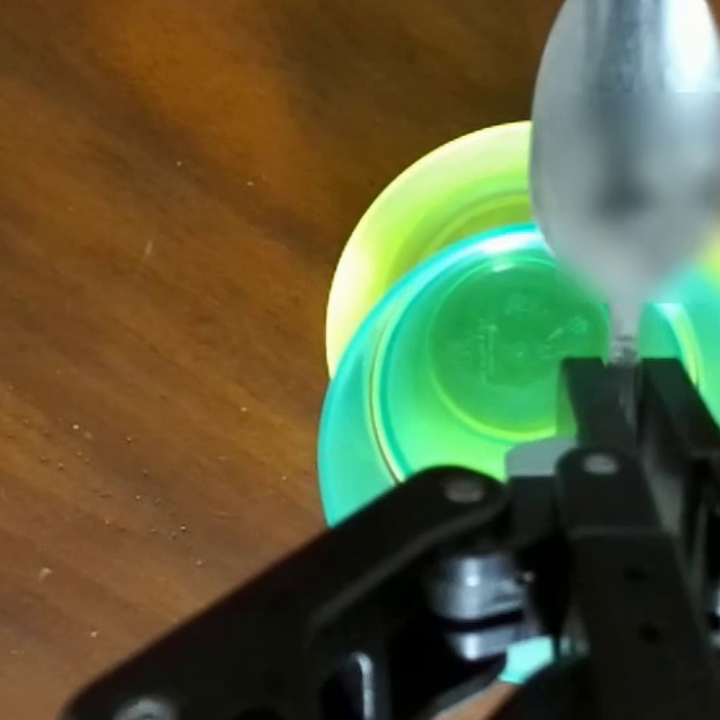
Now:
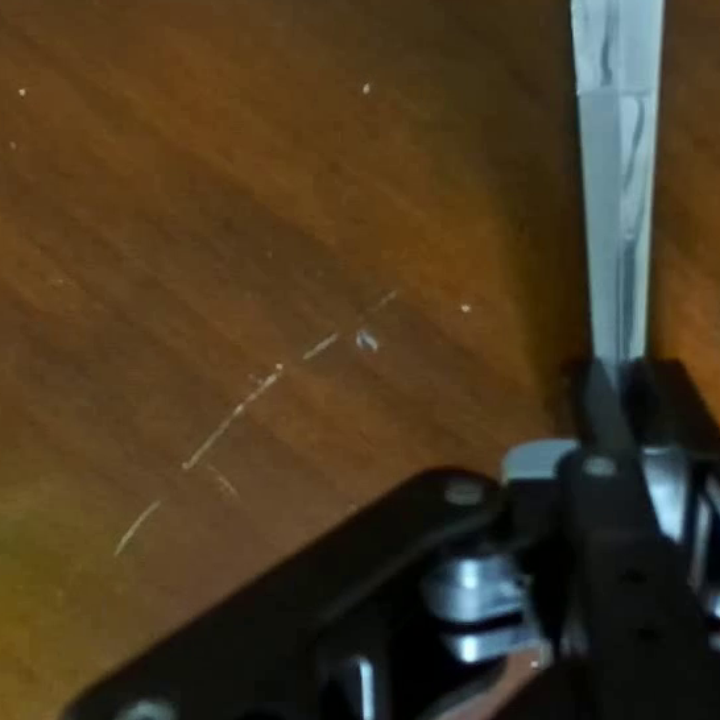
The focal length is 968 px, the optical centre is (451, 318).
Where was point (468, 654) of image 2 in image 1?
moved
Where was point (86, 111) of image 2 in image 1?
out of view
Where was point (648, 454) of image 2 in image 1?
on the gripper
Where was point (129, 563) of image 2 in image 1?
out of view
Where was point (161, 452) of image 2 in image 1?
out of view
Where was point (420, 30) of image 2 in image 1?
out of view
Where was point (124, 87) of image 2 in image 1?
out of view
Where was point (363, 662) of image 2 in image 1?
on the gripper
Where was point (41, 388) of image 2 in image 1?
out of view
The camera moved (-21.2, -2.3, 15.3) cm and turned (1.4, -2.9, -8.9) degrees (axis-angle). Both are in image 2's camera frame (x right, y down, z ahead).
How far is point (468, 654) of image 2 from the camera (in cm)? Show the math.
Match in image 1: it moved, so can't triangulate
Estimated depth: about 12.3 cm
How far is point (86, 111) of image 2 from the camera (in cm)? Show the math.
Match in image 1: out of view, so can't triangulate
Estimated depth: about 17.8 cm
